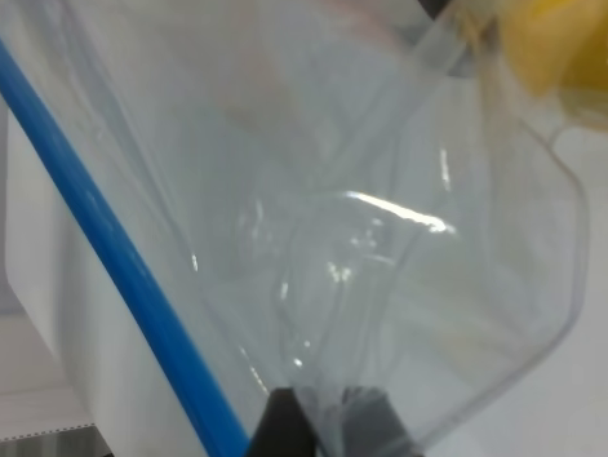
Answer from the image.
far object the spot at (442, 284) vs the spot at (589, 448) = The spot at (442, 284).
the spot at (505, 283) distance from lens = 24.7 cm.
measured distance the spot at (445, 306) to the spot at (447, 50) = 8.6 cm.
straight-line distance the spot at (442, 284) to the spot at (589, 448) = 7.5 cm.
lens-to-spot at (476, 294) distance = 25.5 cm.
